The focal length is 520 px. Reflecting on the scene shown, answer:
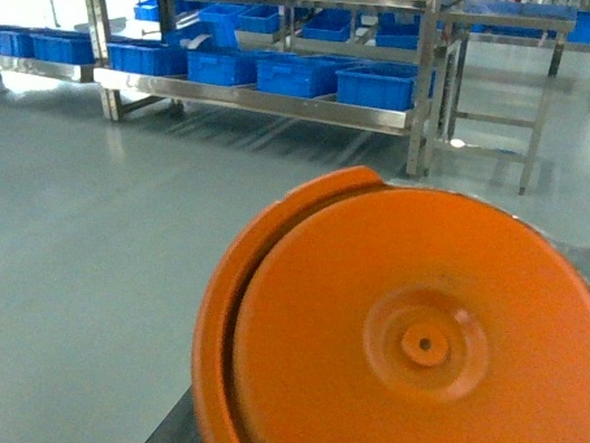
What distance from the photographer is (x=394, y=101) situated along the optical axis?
2.393 metres

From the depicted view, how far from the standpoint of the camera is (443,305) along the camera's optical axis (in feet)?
0.247

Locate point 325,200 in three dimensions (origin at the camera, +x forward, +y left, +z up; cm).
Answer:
(7.4, -0.4, 0.3)

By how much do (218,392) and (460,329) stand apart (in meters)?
0.035

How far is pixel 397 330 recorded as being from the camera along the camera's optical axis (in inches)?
2.98

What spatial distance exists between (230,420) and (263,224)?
0.090 feet

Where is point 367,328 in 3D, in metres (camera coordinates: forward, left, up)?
(0.076, -0.011, -0.016)

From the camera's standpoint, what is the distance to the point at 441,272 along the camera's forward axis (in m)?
0.075

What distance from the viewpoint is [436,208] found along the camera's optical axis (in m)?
0.075

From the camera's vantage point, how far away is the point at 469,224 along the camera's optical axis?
7.4 centimetres

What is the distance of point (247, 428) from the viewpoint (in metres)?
0.069

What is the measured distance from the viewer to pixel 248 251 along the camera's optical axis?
2.85 inches

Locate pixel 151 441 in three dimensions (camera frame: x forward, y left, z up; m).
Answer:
(0.074, 0.021, -0.032)

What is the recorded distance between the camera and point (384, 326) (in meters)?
0.076

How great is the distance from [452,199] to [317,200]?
0.019 m
